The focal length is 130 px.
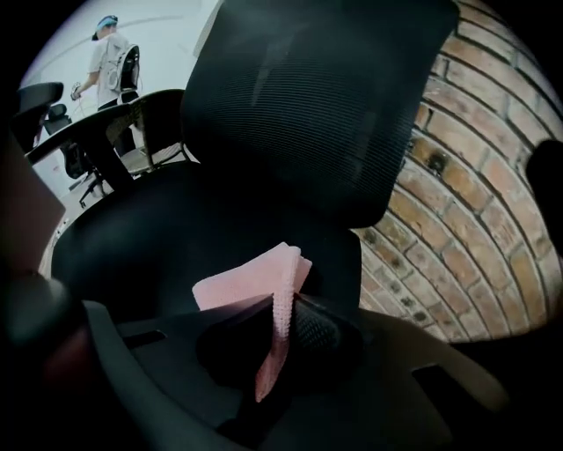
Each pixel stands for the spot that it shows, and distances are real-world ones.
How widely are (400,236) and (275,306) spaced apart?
30.1 cm

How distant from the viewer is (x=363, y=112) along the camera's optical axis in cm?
11.7

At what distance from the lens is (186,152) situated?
2.006 ft

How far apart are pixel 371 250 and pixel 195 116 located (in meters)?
0.531

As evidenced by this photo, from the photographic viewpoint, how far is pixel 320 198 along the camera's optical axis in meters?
0.216

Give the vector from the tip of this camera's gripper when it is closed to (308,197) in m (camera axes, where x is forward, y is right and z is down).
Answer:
(0.120, 0.051, -0.103)

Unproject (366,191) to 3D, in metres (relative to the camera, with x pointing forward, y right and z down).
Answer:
(0.173, 0.123, -0.051)

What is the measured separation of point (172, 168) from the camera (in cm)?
25.6

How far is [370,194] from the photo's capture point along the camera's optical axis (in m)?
0.174

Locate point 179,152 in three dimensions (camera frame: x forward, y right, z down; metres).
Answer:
(0.562, -0.569, -0.403)

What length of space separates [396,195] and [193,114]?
18.15 inches

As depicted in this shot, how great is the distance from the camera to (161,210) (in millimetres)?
197

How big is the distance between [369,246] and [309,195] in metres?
0.219

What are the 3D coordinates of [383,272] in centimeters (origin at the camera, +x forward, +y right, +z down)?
(29.5, 27.0, 12.4)

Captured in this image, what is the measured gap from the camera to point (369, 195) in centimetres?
17.5

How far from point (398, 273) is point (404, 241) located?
9.3 cm

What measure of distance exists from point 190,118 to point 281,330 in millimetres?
419

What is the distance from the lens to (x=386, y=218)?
0.798 feet

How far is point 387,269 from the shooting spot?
11.22 inches
